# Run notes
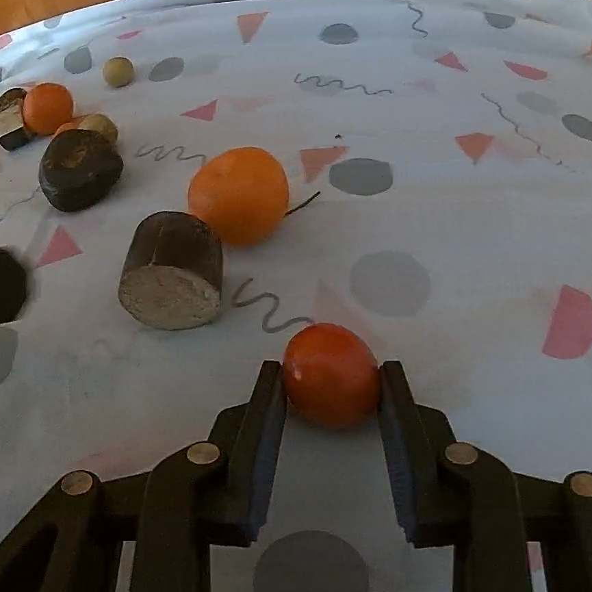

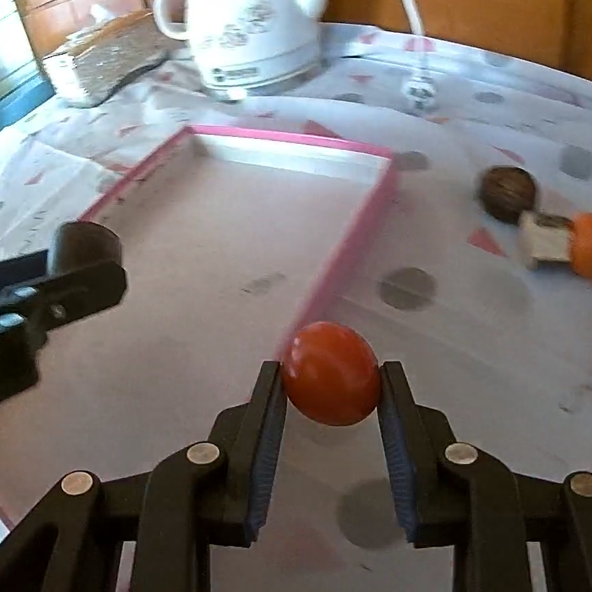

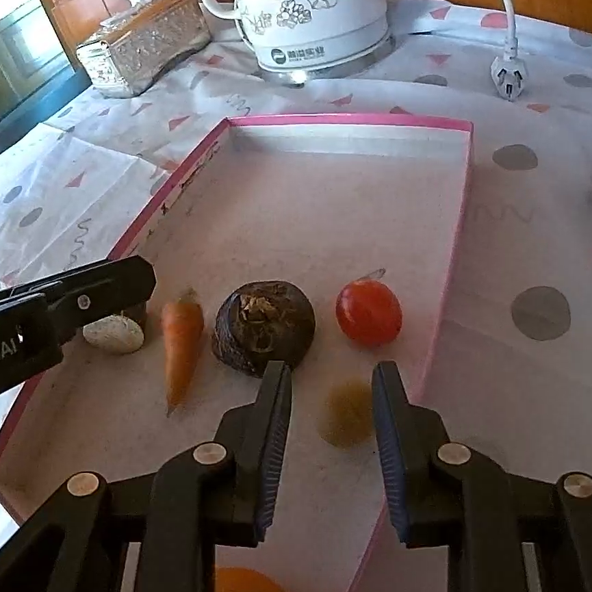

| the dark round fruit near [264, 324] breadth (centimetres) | 4.5 |
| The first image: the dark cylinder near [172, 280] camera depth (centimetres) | 12.6 |
